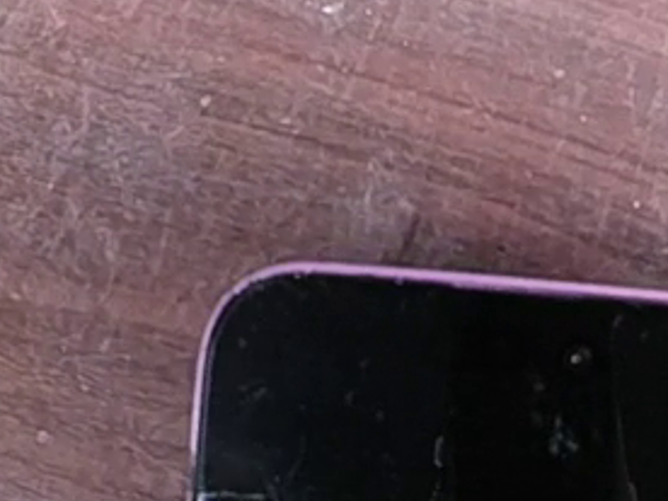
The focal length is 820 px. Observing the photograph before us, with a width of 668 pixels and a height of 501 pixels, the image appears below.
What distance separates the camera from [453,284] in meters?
0.11

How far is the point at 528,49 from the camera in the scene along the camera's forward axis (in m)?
0.14

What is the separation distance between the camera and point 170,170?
0.455ft

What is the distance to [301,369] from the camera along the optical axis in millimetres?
110

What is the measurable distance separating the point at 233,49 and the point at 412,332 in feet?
0.22

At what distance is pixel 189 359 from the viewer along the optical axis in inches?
5.03

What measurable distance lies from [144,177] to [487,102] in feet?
0.20

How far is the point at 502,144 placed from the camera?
0.14 m

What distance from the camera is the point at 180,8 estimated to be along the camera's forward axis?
0.491 ft

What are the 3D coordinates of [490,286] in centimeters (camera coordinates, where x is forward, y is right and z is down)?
(11.0, 2.1, 0.5)

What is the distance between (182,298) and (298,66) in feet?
0.15

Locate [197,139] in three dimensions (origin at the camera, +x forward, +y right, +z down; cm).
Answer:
(14.0, -2.4, -1.9)

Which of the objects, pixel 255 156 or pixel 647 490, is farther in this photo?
pixel 255 156

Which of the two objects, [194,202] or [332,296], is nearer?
[332,296]

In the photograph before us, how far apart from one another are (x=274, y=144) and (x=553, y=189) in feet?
0.15

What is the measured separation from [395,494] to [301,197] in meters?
0.05

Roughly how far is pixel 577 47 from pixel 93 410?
0.10m

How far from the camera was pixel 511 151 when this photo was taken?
0.14m

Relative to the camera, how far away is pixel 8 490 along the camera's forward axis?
4.87 inches

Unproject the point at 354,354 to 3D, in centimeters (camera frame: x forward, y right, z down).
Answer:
(10.9, 0.3, 1.4)
